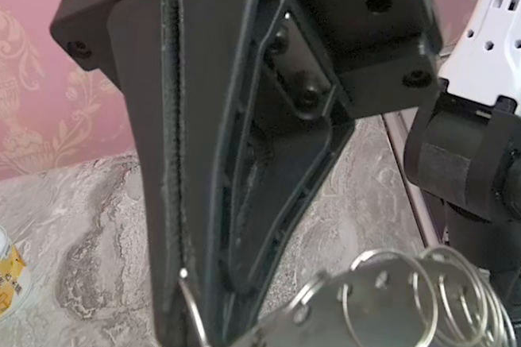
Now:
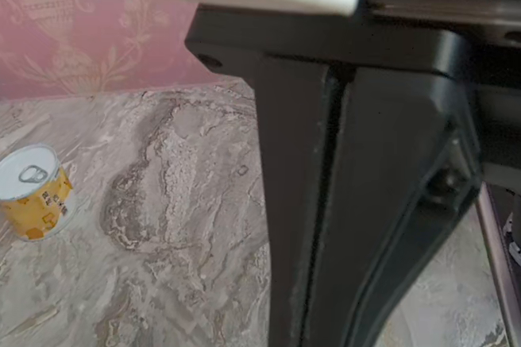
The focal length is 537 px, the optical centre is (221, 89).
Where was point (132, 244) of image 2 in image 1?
[89, 313]
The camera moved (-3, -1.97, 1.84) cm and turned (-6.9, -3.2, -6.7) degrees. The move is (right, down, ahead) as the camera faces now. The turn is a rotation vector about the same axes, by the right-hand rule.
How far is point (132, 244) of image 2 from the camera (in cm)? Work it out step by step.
In image 1: (89, 313)
Lens distortion: small, but non-square pixels can throw off triangulation
Depth ≈ 53.8 cm
